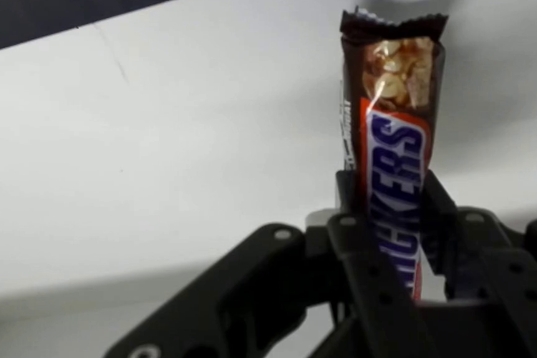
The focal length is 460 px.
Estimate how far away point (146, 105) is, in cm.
19.4
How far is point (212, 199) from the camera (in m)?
0.27
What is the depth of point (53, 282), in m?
0.38
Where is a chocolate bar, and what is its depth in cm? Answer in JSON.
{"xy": [394, 52], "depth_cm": 13.6}
